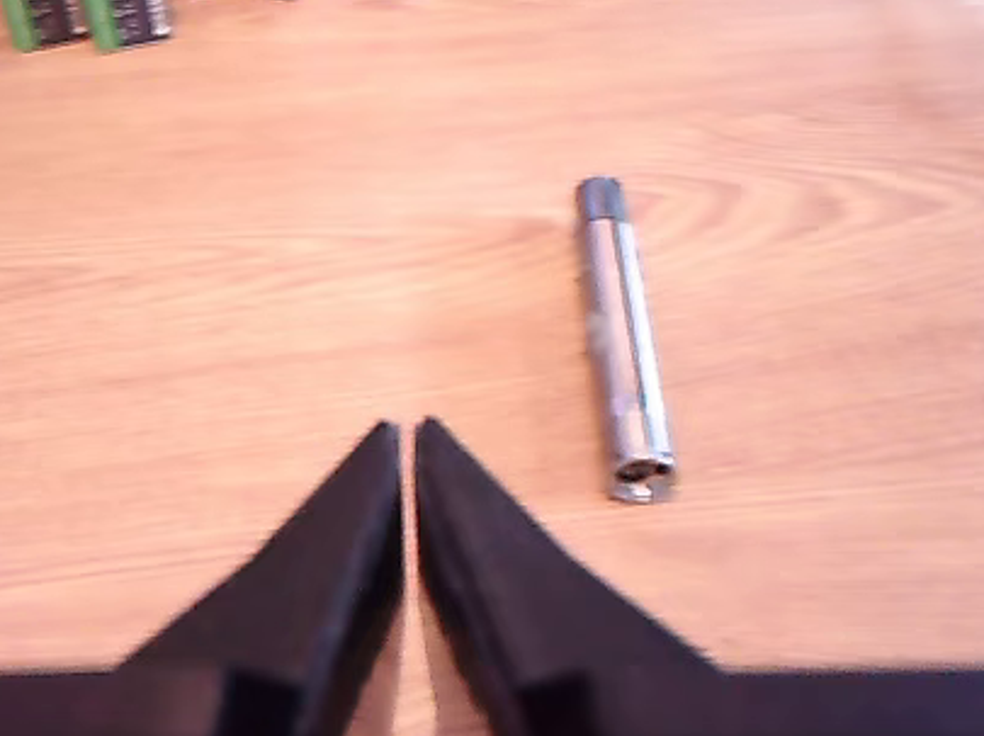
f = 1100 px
the laser pointer near (628, 338) measured width	0.017 meters
the table near (61, 297) camera range	0.339 meters
